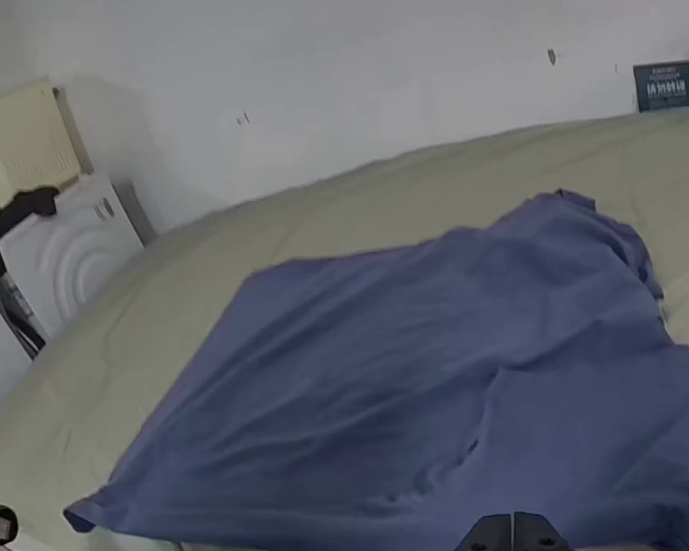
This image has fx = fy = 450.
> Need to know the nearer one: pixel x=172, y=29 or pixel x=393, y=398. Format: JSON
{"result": "pixel x=393, y=398"}
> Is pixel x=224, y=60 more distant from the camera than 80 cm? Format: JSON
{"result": true}
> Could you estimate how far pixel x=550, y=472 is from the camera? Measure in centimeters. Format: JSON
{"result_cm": 25.8}
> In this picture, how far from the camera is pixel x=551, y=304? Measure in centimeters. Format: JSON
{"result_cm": 40.7}
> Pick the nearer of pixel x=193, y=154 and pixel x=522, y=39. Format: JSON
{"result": "pixel x=522, y=39"}
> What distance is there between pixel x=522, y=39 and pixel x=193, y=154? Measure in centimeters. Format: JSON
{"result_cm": 116.6}
